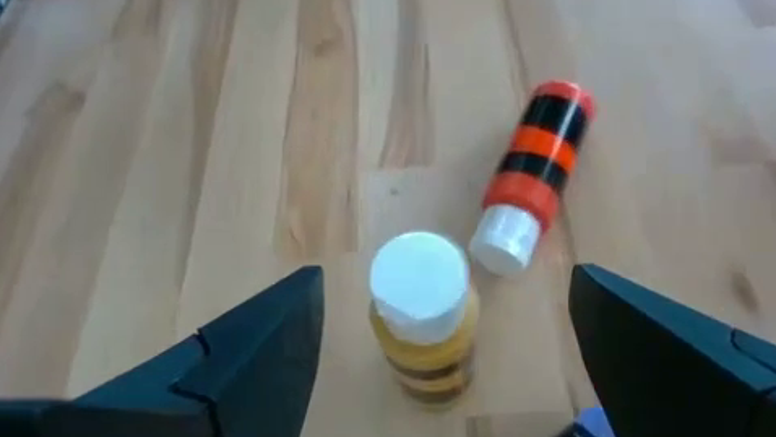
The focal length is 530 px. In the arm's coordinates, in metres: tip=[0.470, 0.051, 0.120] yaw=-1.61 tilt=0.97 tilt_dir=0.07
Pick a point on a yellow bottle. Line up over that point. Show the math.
Yellow bottle: pixel (424, 298)
Where the gripper would land: (481, 424)
Error right in the picture ≈ -0.012 m
Error up in the picture ≈ 0.013 m
Picture right, in the arm's axes = (cos(yaw), sin(yaw)) = (cos(-1.61), sin(-1.61)) = (-0.039, -0.999)
Picture up, in the arm's axes = (-sin(yaw), cos(yaw)) = (0.999, -0.039)
Move = error right × picture right + error up × picture up = -0.012 × (-0.039, -0.999) + 0.013 × (0.999, -0.039) = (0.013, 0.011) m
New position = tip + move = (0.470, 0.051) + (0.013, 0.011) = (0.483, 0.062) m
Distance to move = √(0.013² + 0.011²) = 0.017 m
Lined up already (within 0.02 m)? 0.017 < 0.02, so yes
